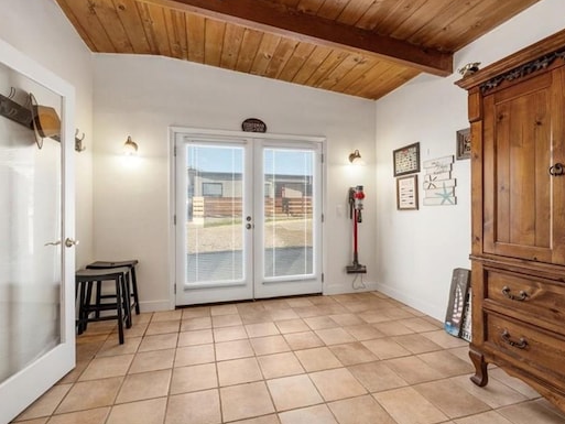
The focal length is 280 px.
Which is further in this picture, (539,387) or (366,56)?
(366,56)

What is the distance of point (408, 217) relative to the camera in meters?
3.37

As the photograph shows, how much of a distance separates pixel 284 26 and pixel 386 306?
3032 millimetres

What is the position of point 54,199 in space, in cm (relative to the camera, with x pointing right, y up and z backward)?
(-163, 9, -196)

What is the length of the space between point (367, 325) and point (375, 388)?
3.29 ft

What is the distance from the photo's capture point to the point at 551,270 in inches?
57.6

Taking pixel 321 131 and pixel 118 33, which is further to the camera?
pixel 321 131

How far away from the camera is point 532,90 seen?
1.54 meters

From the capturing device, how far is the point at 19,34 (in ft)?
5.95

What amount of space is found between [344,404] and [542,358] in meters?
1.07

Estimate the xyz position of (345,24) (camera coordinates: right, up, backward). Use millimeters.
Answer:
(531, 1603, -2404)

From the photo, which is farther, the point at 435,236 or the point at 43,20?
the point at 435,236

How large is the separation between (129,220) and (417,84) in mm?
3541

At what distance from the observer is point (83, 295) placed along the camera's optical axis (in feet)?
8.42

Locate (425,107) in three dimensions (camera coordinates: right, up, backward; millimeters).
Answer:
(1531, 1129, -3069)

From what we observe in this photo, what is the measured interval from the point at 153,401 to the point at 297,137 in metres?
2.97

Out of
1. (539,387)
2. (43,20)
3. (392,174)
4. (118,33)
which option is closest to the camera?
(539,387)

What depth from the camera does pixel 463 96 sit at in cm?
260

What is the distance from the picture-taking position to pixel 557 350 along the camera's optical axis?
1465mm

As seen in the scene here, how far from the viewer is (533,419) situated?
5.27 ft

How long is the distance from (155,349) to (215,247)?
128 cm

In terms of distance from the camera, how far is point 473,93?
6.12 ft

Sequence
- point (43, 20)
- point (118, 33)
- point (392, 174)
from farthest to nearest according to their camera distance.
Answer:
1. point (392, 174)
2. point (118, 33)
3. point (43, 20)
